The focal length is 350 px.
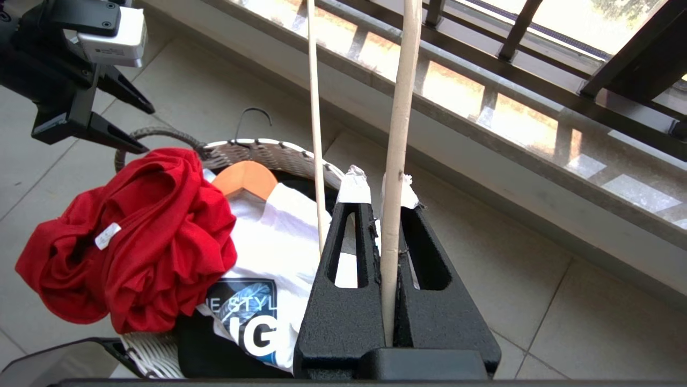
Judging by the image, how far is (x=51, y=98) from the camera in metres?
0.283

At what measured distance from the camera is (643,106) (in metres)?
0.479

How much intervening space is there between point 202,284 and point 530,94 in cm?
54.4

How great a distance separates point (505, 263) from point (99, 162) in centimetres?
100.8

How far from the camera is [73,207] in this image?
426 millimetres

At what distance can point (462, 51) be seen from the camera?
542mm

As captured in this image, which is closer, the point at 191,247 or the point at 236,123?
the point at 191,247

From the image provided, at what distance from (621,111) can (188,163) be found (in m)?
0.577

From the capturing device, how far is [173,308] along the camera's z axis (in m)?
0.409

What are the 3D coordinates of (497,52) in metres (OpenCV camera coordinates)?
(0.223, -0.208, 0.522)

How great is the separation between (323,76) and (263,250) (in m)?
0.404

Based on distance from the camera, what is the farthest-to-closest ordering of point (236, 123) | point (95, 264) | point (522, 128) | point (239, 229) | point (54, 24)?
point (236, 123) > point (522, 128) > point (239, 229) > point (95, 264) > point (54, 24)

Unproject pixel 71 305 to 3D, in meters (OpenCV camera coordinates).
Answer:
(-0.311, 0.127, 0.390)

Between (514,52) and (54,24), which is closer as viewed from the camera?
(54,24)

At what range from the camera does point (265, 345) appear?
0.398 meters

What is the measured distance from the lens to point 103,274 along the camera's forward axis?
1.249 ft

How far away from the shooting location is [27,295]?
0.799m

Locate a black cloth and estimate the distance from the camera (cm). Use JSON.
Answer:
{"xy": [214, 349], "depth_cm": 43.5}
